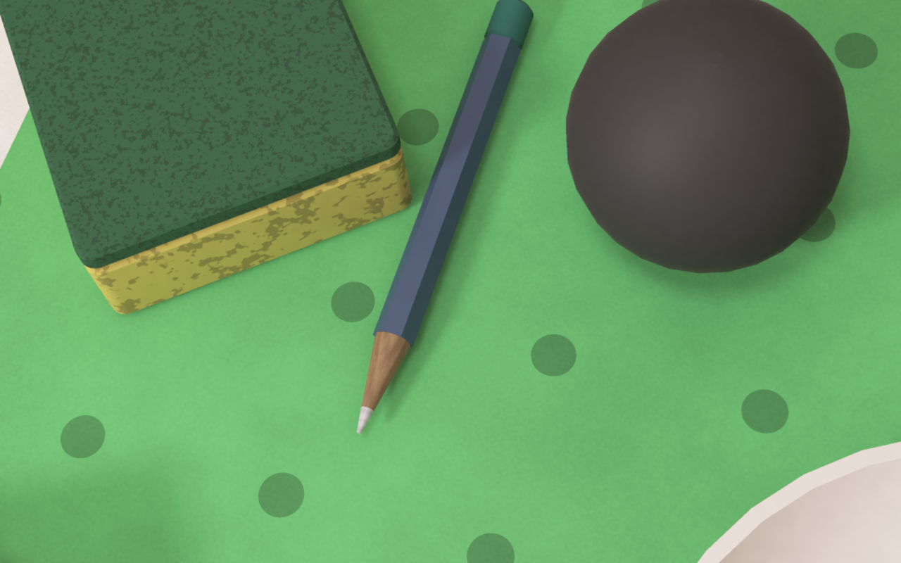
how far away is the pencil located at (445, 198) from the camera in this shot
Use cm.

34.3 cm

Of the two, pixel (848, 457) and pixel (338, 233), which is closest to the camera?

pixel (848, 457)

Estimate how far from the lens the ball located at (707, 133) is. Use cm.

29.4 cm

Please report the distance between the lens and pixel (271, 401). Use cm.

33.6 cm

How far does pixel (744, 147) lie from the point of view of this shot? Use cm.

29.4 cm

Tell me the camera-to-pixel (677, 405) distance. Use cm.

32.8 cm

